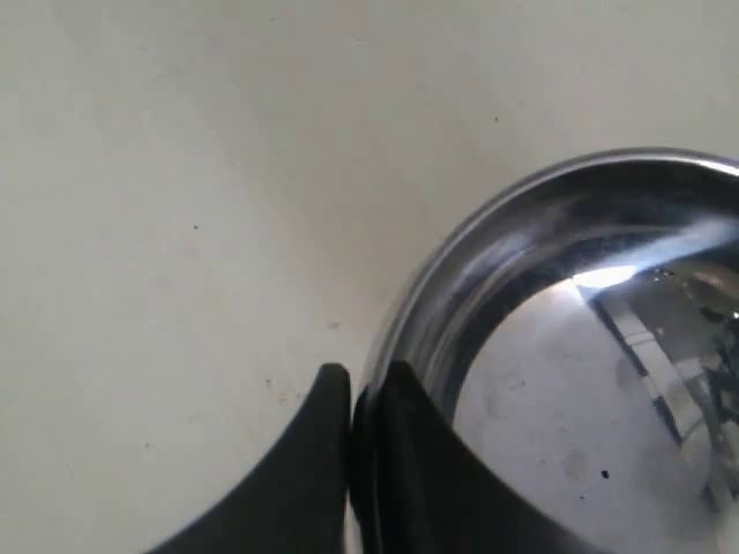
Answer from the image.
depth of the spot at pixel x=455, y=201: 21.4 cm
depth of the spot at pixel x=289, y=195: 21.4 cm
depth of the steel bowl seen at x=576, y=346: 14.6 cm
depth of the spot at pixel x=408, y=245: 21.0 cm
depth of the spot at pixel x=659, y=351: 14.6 cm
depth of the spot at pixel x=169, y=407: 20.0 cm
